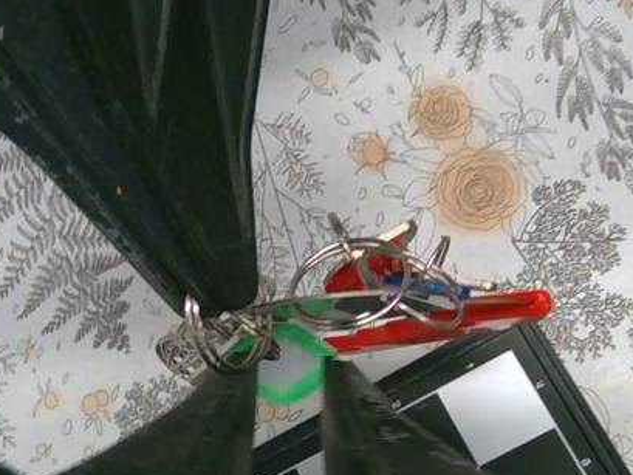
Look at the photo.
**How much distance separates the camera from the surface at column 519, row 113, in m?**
about 0.321 meters

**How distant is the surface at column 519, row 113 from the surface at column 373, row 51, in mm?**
about 78 millimeters

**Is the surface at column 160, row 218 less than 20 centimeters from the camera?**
yes

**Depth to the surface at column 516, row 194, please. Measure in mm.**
about 314 millimeters

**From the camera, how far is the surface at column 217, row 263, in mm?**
about 113 millimeters

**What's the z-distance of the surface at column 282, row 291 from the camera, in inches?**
about 12.9 inches

